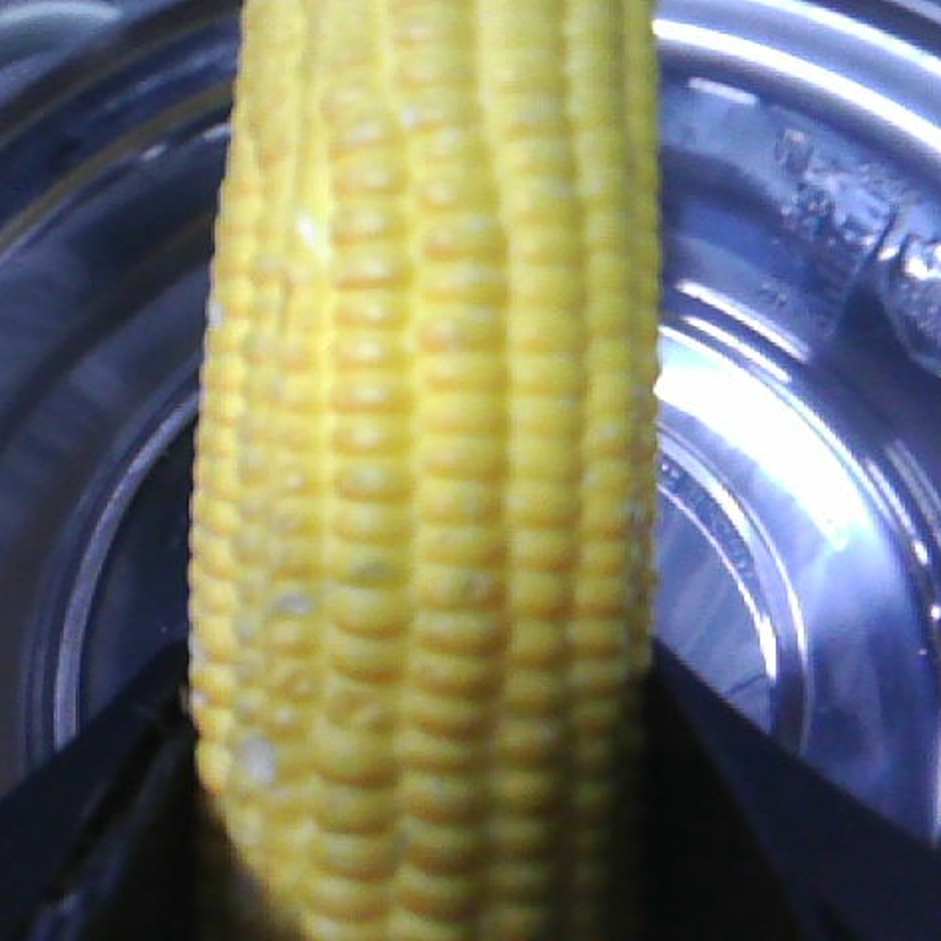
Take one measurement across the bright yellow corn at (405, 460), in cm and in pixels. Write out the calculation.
True size ≈ 4.1 cm
Edge pixels: (199, 456), (651, 466)
Size in the image = √((651 − 199)² + (466 − 456)²) = 452 px
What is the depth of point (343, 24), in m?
0.084
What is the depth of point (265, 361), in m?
0.084
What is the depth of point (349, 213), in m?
0.081
